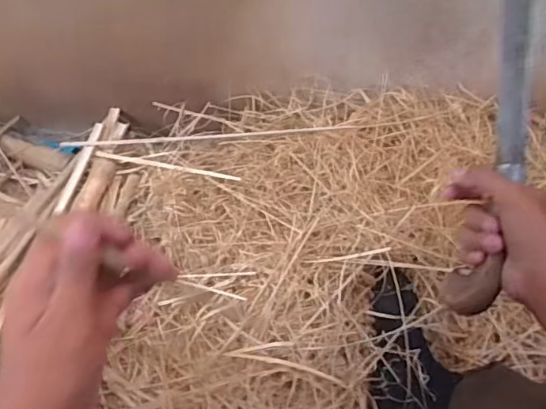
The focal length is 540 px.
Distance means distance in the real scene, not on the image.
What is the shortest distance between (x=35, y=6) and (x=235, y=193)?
51.0cm

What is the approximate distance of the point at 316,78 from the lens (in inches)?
39.84

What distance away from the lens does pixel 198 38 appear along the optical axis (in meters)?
0.988

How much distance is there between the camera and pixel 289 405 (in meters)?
0.762

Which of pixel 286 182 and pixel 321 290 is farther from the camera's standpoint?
pixel 286 182

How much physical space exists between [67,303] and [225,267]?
0.575 m

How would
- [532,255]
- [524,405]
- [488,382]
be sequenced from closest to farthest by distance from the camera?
1. [532,255]
2. [524,405]
3. [488,382]

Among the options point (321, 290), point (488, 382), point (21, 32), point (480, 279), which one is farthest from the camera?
point (21, 32)

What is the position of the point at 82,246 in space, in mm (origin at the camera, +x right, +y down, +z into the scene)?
(-113, 25, 318)

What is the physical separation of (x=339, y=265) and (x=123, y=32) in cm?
59.6

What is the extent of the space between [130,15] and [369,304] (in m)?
0.659

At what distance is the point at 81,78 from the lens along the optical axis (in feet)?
3.585

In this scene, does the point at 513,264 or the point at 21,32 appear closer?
the point at 513,264

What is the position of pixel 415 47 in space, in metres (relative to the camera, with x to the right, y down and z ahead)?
(0.247, -0.273, 0.950)

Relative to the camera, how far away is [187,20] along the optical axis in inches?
38.10

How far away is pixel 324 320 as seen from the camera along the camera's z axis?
2.641 ft

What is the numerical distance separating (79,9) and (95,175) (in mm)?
310

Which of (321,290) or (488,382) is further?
(321,290)

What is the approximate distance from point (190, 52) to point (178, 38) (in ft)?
0.111

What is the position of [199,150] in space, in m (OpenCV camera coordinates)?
(-0.141, -0.103, 1.034)

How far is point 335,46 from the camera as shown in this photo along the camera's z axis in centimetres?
97.7

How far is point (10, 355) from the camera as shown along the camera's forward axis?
299 mm

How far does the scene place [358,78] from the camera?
1.015 metres
